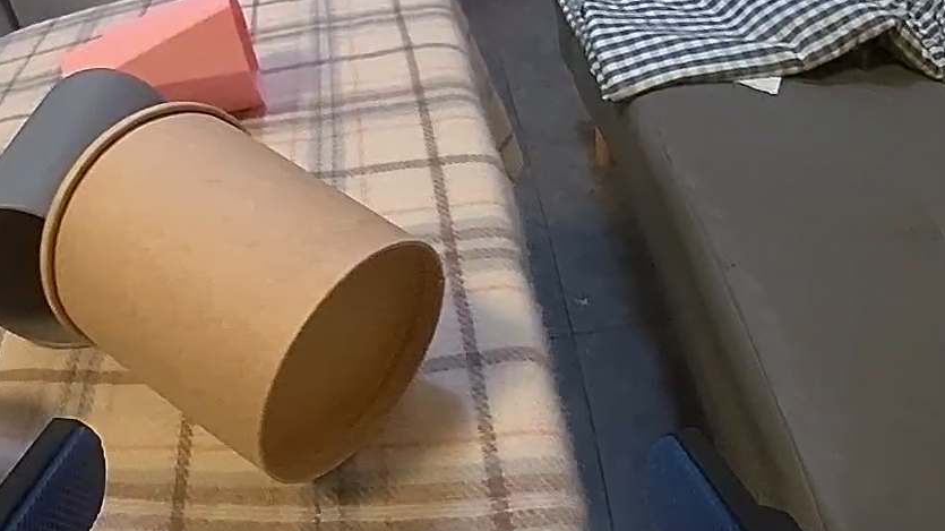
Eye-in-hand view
Turning the image 90 degrees counterclockwise, in which half would the brown cup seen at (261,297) land, top or bottom?
=> Bottom.
Is more or less of the brown cup found on the photo's left half than on its right half?
=> More.
